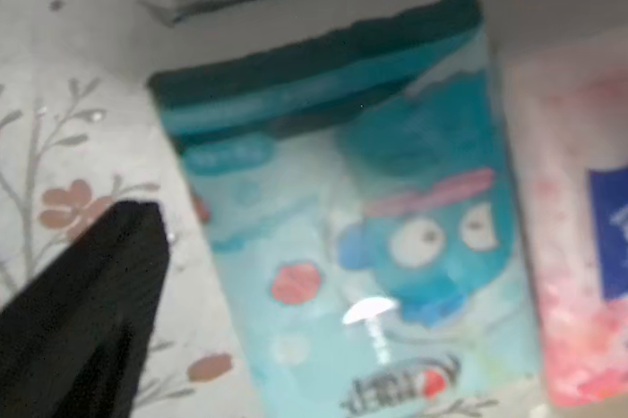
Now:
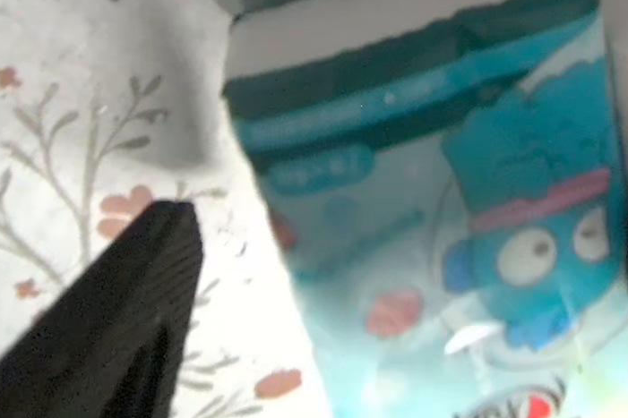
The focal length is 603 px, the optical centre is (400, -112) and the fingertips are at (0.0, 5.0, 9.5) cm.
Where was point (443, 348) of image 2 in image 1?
[341, 318]
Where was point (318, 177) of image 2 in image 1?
[226, 161]
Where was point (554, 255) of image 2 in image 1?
[442, 243]
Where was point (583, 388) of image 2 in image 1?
[476, 365]
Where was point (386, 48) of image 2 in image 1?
[290, 52]
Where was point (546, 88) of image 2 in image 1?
[430, 93]
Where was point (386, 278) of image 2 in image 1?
[287, 253]
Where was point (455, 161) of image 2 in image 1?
[347, 153]
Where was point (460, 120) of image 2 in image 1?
[353, 117]
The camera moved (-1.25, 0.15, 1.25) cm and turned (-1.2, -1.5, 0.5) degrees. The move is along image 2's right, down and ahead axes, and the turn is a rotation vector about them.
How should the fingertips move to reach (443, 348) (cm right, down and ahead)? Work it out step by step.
Match in image 1: (341, 318)
Lens distortion: small
Corrected for the turn = (341, 318) rotated by (1.2, 1.5, -0.5) degrees = (361, 299)
Disparity in x = 361 - 443 = -82 px
Pixels from centre = 361 - 400 = -39 px
Depth = (focal length · move right - pixels from centre · move ahead) / disparity = (603 · (-1.25) - (-39) · 1.25) / (-82) = (-753.75 - (-48.75)) / (-82) = -705 / (-82) = 8.6 cm
Right of the camera ≈ 0.6 cm
Down from the camera ≈ 6.2 cm
From the fingertips = (right, down, depth) - fingertips = (0.6, 6.2, 8.6) - (0.0, 5.0, 9.5) = (0.6, 1.2, -0.9) cm
Is that point where the fingertips would close? yes
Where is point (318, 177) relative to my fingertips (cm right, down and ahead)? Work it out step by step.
Match in image 1: (226, 161)
Lens distortion: small
Corrected for the turn = (226, 161) rotated by (1.2, 1.5, -0.5) degrees = (247, 145)
Disparity in x = 247 - 318 = -71 px
Pixels from centre = 247 - 400 = -153 px
Depth = (focal length · move right - pixels from centre · move ahead) / disparity = (603 · (-1.25) - (-153) · 1.25) / (-71) = (-753.75 - (-191.25)) / (-71) = -562.5 / (-71) = 7.9 cm
Right of the camera ≈ -1.1 cm
Down from the camera ≈ 3.6 cm
From the fingertips = (right, down, depth) - fingertips = (-1.1, 3.6, 7.9) - (0.0, 5.0, 9.5) = (-1.1, -1.4, -1.6) cm
Is that point where the fingertips would close? no
